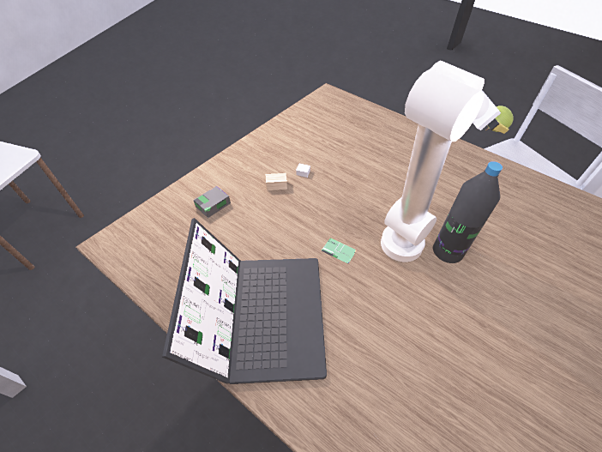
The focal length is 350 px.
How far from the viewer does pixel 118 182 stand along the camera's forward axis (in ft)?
7.55

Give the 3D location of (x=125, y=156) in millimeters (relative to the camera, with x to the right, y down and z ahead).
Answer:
(-1206, -476, 2465)

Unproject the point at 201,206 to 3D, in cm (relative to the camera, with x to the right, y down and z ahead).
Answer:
(-29.2, -5.7, 104.4)

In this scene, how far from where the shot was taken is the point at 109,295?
1.77 metres

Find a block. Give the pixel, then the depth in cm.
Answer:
(276,181), 111.0 cm

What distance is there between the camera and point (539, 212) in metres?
1.06

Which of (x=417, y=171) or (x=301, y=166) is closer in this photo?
(x=417, y=171)

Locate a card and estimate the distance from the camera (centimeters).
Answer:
[339, 250], 97.5 centimeters

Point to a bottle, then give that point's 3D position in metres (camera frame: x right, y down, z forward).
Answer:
(468, 214), at (0.395, -0.026, 0.802)

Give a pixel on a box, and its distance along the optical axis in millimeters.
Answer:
(212, 201), 1055 millimeters

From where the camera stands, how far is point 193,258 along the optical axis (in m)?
0.76

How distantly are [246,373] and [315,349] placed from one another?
15.9 centimetres

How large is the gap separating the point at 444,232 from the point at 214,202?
659 millimetres

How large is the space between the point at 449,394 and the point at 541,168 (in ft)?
4.74

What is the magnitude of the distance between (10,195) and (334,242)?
226.3 cm

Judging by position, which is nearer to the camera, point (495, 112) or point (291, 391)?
point (291, 391)

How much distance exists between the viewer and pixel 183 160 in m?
2.44

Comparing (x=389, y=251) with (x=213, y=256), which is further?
(x=389, y=251)

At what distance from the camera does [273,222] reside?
41.17 inches

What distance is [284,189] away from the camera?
1135 mm

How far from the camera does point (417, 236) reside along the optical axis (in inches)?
33.49
